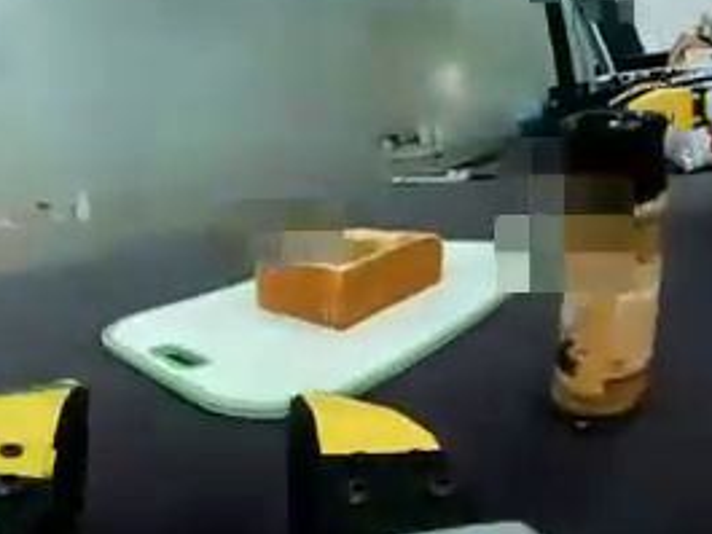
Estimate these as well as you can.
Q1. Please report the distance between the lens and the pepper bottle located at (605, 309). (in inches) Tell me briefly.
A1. 7.4 in or so.

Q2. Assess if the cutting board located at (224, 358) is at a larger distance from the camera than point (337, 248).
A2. no

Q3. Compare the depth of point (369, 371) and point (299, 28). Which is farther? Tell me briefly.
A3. Point (299, 28), it's more distant.

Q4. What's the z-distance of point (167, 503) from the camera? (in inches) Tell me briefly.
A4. It's 7.0 in away.

